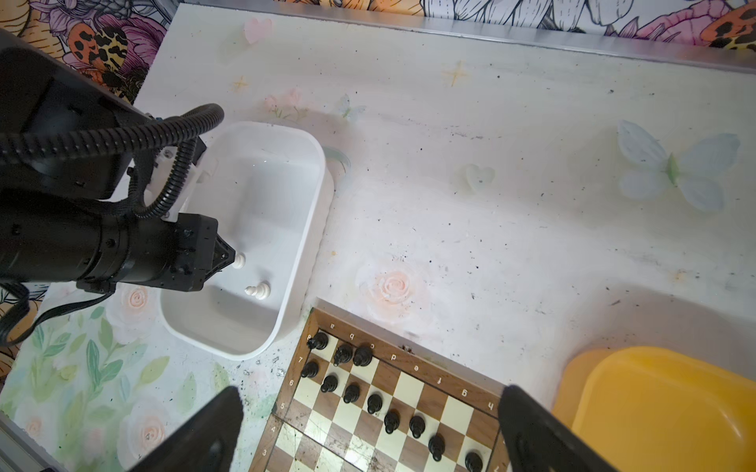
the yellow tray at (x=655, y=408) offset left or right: right: 26 centimetres
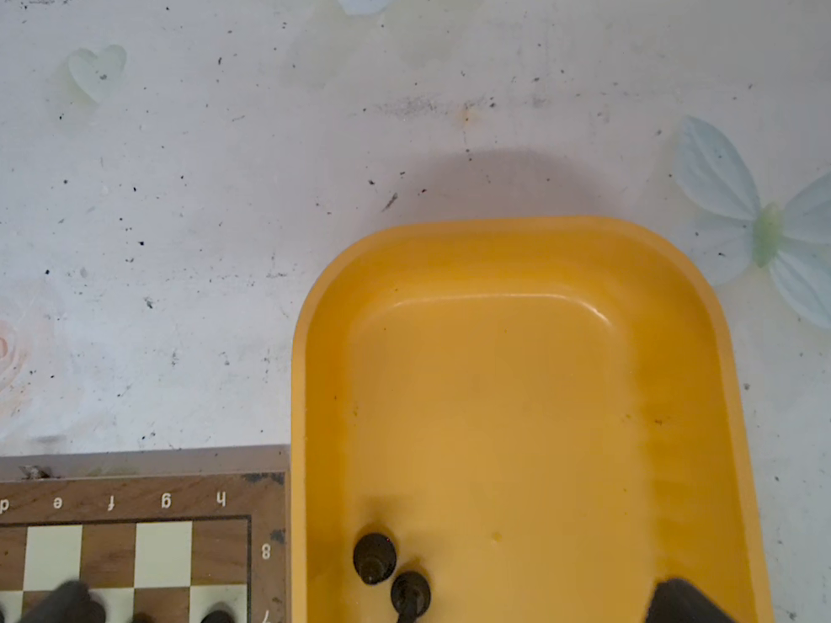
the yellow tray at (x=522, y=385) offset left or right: right: 7 centimetres
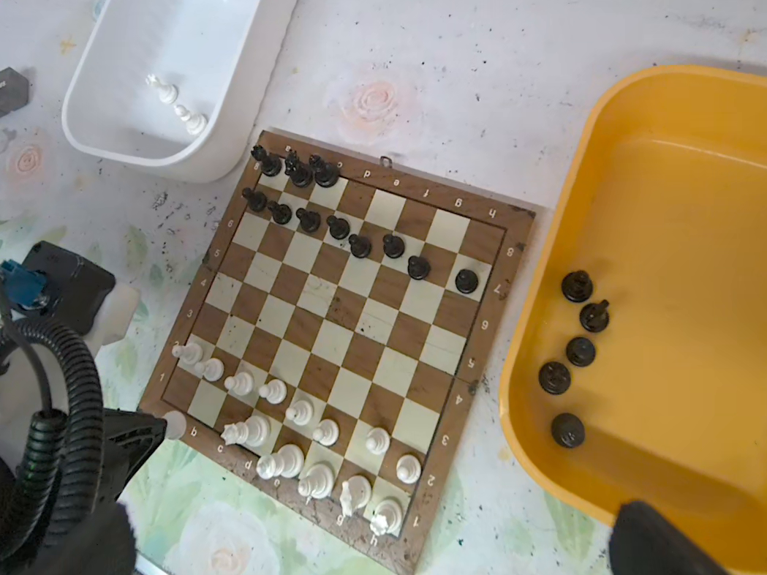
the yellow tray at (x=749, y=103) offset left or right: right: 23 centimetres
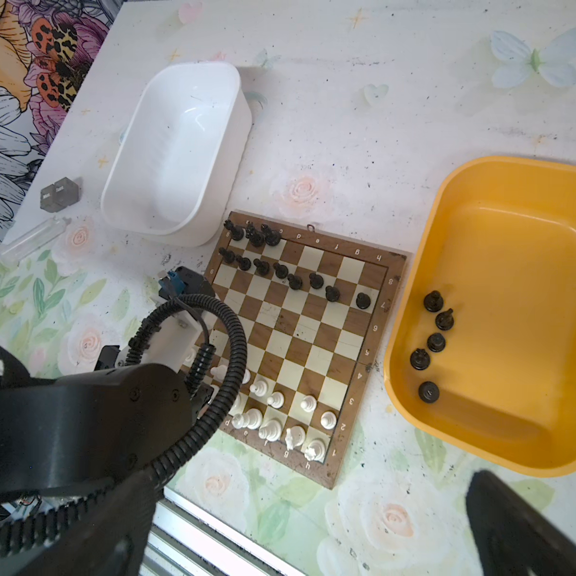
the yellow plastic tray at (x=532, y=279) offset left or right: right: 23 centimetres
